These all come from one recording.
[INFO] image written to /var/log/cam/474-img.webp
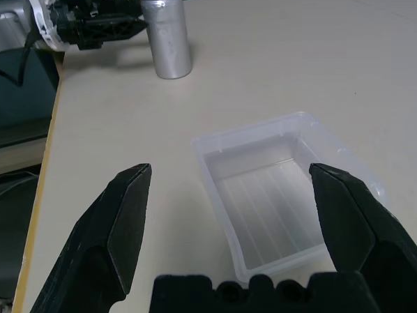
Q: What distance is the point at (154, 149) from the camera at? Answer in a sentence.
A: The point at (154, 149) has a depth from the camera of 11.1 in.
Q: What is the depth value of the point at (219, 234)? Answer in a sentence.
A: The camera sees the point at (219, 234) at a depth of 8.1 in.
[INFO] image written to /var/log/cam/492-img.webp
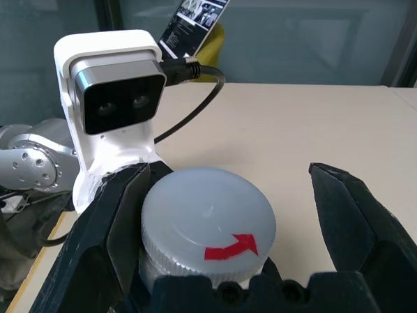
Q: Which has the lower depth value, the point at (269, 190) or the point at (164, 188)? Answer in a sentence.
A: Comparing the point at (269, 190) with the point at (164, 188), the nearer to the camera is the point at (164, 188).
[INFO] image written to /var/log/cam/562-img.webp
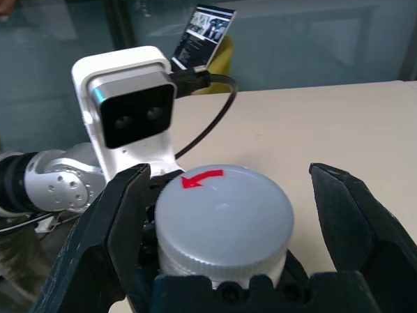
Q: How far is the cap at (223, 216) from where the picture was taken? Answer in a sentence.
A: The camera sees the cap at (223, 216) at a depth of 3.9 in.
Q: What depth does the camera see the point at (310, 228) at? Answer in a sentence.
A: Along the camera's viewing axis, the point at (310, 228) is 12.1 in out.
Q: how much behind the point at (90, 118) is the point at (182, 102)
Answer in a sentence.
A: Depth-wise, the point at (182, 102) exceeds the point at (90, 118) by 20.3 in.
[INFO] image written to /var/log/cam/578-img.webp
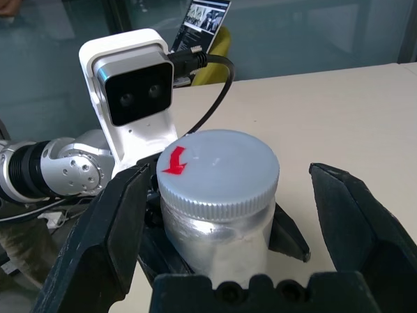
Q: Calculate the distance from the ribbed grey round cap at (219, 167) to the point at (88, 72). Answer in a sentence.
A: The distance from the ribbed grey round cap at (219, 167) to the point at (88, 72) is 4.0 in.
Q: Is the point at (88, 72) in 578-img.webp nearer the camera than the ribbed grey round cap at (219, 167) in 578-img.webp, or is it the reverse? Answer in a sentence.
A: Out of the point at (88, 72) in 578-img.webp and the ribbed grey round cap at (219, 167) in 578-img.webp, closest to the camera is the ribbed grey round cap at (219, 167) in 578-img.webp.
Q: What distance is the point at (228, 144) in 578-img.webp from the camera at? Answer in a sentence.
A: Seen from the camera, the point at (228, 144) in 578-img.webp lies at a depth of 5.3 in.
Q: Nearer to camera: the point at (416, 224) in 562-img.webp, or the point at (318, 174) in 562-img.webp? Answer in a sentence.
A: Weighing the point at (416, 224) in 562-img.webp against the point at (318, 174) in 562-img.webp for camera distance, the nearer is the point at (318, 174) in 562-img.webp.
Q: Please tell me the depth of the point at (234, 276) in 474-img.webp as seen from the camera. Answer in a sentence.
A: Along the camera's viewing axis, the point at (234, 276) in 474-img.webp is 7.2 in out.
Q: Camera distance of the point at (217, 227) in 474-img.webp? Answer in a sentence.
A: Measured from the camera, the point at (217, 227) in 474-img.webp is 8.3 in away.
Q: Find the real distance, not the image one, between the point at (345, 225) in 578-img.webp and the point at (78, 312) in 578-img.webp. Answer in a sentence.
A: Measured in 3D, the distance from the point at (345, 225) in 578-img.webp to the point at (78, 312) in 578-img.webp is 3.3 in.
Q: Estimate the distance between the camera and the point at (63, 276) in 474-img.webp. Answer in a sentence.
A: The camera is separated from the point at (63, 276) in 474-img.webp by 2.6 in.
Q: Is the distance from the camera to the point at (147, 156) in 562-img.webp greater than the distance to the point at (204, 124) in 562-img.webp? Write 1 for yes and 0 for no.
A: 0
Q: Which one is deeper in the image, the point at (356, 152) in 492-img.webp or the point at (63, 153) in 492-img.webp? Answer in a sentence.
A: Given the point at (63, 153) in 492-img.webp and the point at (356, 152) in 492-img.webp, the farther one from the lens is the point at (356, 152) in 492-img.webp.
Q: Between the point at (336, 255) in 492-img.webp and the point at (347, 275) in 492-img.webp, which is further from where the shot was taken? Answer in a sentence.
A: Of the point at (347, 275) in 492-img.webp and the point at (336, 255) in 492-img.webp, the one farther from the camera is the point at (336, 255) in 492-img.webp.
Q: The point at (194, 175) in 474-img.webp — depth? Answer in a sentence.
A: The camera depth at the point at (194, 175) in 474-img.webp is 9.9 in.
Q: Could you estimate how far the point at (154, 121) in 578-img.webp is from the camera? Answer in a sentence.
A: Along the camera's viewing axis, the point at (154, 121) in 578-img.webp is 7.8 in out.
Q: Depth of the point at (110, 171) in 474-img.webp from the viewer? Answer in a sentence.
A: The z-distance from the camera to the point at (110, 171) in 474-img.webp is 10.4 in.
